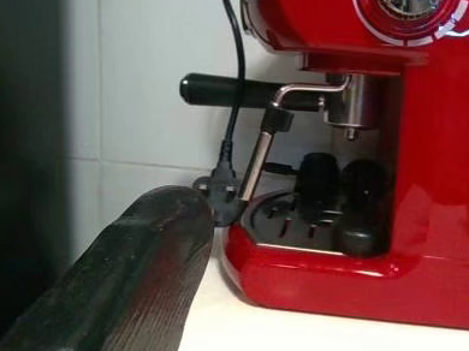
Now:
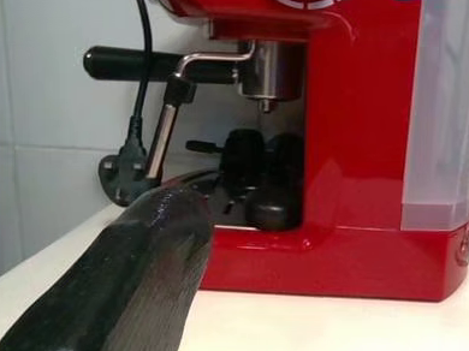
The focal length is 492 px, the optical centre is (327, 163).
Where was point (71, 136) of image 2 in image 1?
[155, 154]
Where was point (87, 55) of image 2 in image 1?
[183, 82]
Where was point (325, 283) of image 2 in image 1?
[410, 311]
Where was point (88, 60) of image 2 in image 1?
[184, 86]
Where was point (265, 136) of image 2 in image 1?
[339, 160]
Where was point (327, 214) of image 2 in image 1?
[415, 243]
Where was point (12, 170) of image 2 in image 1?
[100, 184]
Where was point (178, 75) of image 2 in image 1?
[275, 104]
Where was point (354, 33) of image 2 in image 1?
[450, 68]
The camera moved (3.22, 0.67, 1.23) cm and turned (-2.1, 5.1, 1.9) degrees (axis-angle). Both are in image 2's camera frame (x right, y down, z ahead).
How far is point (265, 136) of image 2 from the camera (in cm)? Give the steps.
In image 1: (339, 160)
Lens distortion: small
Corrected for the turn = (339, 160) rotated by (2.1, -5.1, -1.9) degrees = (295, 142)
Parallax in x = 295 − 265 = 30 px
Pixels from centre = 295 − 327 = -32 px
Depth = (focal length × move right − pixels from centre × move ahead) / parallax = (492 × 3.22 − (-32) × 1.23) / 30 = (1584.24 − (-39.36)) / 30 = 1623.6 / 30 = 54.1 cm
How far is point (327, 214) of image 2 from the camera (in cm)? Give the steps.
In image 1: (415, 243)
Lens distortion: small
Corrected for the turn = (415, 243) rotated by (2.1, -5.1, -1.9) degrees = (372, 222)
Parallax in x = 372 − 327 = 45 px
Pixels from centre = 372 − 327 = 45 px
Depth = (focal length × move right − pixels from centre × move ahead) / parallax = (492 × 3.22 − 45 × 1.23) / 45 = (1584.24 − 55.35) / 45 = 1528.89 / 45 = 34.0 cm
